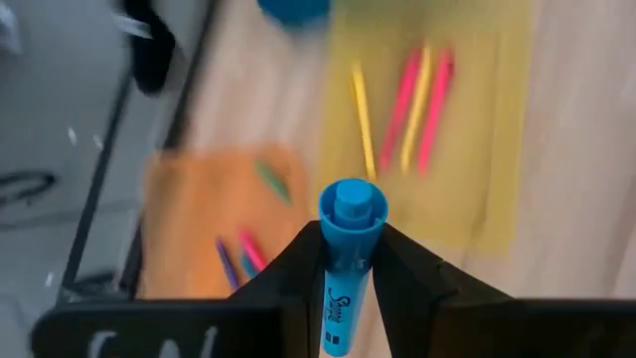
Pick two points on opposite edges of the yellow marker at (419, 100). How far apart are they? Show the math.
Actual span: about 14.2 cm
Endpoints: (404, 173), (430, 50)
Apparent span = sqrt((430 - 404)^2 + (173 - 50)^2) = 126 px
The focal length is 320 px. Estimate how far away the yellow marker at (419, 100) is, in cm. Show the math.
Distance = focal length * actual span / apparent span = 320 * 14.2 / 126 = 36.1 cm
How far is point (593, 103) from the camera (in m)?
0.33
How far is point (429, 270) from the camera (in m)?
0.07
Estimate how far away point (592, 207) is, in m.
0.32
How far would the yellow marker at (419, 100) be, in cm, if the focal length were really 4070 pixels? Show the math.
Distance = focal length * actual span / apparent span = 4070 * 14.2 / 126 = 458.7 cm
